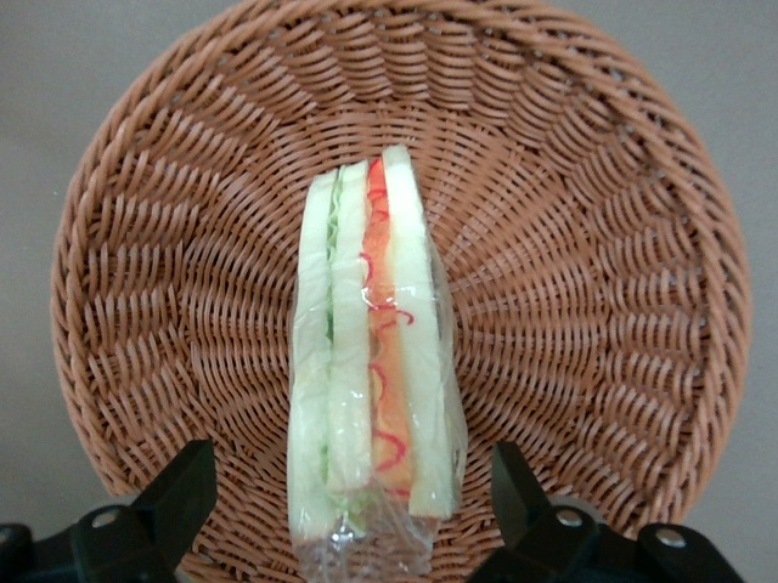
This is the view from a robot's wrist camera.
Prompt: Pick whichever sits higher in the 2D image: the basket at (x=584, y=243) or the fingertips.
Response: the basket at (x=584, y=243)

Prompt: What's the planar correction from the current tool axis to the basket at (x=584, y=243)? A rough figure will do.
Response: 4in right / 3in up

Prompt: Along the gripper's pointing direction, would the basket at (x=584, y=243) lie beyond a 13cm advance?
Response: no

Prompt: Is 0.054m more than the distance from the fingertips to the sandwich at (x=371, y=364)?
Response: yes

